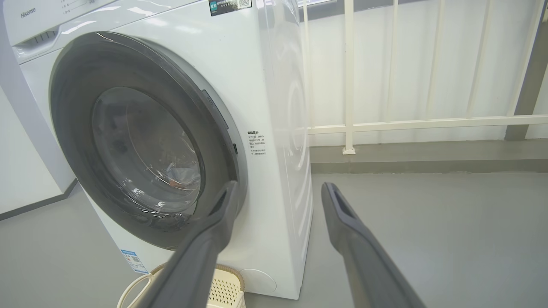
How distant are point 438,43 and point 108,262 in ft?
5.54

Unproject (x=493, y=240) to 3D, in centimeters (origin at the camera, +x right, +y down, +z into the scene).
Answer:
(70.7, 27.1, 63.0)

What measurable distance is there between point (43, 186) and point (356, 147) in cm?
208.6

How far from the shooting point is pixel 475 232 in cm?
67.3

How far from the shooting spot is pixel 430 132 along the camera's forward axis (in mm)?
1147

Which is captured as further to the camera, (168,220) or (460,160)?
(460,160)

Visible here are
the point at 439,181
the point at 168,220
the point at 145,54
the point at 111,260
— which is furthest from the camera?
the point at 439,181

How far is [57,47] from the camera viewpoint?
0.41 m

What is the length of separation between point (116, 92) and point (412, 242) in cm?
94.2

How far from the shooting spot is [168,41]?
1.122 feet

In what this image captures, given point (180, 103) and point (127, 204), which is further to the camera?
point (127, 204)

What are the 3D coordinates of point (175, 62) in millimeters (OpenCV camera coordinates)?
(-156, -148, 328)

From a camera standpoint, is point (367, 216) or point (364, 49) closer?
point (367, 216)

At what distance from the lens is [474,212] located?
2.483 feet

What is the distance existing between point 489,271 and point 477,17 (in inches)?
39.88

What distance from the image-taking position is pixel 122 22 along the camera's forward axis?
351 millimetres

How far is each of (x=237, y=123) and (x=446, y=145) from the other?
126.6cm

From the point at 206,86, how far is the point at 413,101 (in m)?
1.10

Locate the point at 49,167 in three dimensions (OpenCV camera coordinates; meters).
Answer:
(-1.534, 0.081, 1.362)

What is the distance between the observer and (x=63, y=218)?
3.816ft

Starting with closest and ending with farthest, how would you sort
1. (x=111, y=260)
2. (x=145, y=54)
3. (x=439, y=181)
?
(x=145, y=54) < (x=111, y=260) < (x=439, y=181)

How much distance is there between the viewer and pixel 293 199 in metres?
0.51

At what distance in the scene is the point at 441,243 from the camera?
66.0 cm
